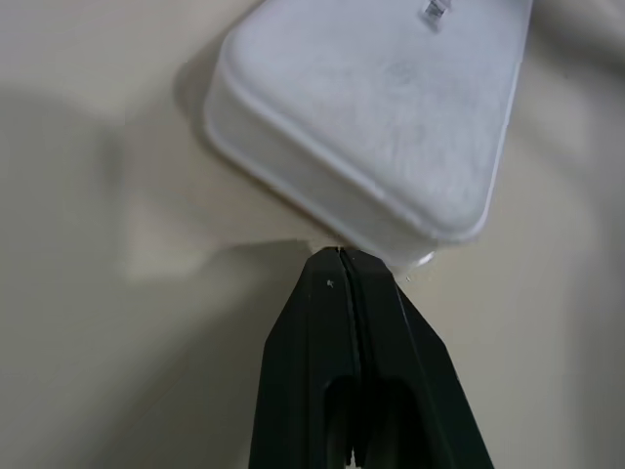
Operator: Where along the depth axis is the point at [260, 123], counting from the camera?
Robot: about 8.5 centimeters
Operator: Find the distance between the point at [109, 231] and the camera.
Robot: about 8.6 centimeters
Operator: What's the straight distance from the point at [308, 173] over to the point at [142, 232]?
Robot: about 4.1 centimeters
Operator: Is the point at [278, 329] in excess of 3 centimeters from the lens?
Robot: yes
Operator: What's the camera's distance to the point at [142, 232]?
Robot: about 8.9 centimeters
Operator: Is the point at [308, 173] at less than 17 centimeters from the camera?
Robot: yes
